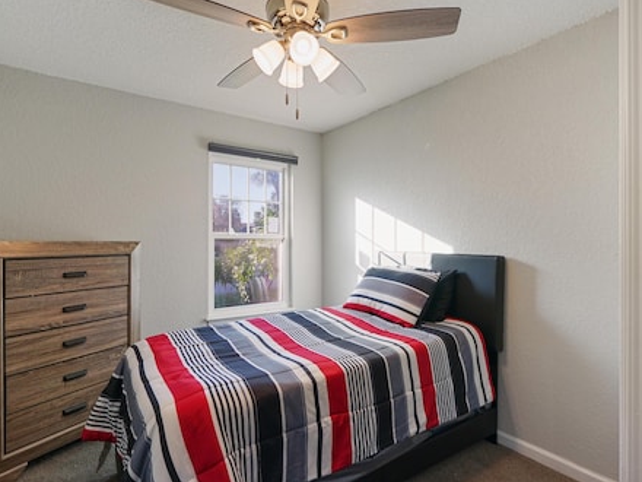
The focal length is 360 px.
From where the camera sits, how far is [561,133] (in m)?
1.99

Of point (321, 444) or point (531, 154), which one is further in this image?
point (531, 154)

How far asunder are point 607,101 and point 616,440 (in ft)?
5.47

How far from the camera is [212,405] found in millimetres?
1251

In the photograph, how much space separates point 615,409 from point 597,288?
588 mm

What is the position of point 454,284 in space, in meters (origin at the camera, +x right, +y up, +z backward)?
(0.88, -0.28, -2.42)

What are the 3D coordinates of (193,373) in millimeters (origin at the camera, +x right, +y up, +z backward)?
(-518, -532, -1477)

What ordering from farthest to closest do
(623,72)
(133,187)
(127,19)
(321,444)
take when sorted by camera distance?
1. (133,187)
2. (127,19)
3. (321,444)
4. (623,72)

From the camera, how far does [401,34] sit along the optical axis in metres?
1.52

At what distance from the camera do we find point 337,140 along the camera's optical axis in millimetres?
3640

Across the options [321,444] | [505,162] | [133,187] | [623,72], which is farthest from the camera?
[133,187]

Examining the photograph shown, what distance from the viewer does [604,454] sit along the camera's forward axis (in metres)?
1.84

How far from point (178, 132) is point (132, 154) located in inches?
16.3

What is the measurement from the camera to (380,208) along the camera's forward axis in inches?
125

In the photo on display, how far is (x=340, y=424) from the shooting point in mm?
1513

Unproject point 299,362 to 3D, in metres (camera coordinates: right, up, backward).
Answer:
(-0.10, -0.53, -1.61)

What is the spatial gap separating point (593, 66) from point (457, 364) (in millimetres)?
1709

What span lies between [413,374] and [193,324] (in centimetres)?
201

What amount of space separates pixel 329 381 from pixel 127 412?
0.84m

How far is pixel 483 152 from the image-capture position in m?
2.36

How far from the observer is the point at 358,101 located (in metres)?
2.97

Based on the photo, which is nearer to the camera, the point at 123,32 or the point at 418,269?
the point at 123,32

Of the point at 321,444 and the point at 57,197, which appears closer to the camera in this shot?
the point at 321,444
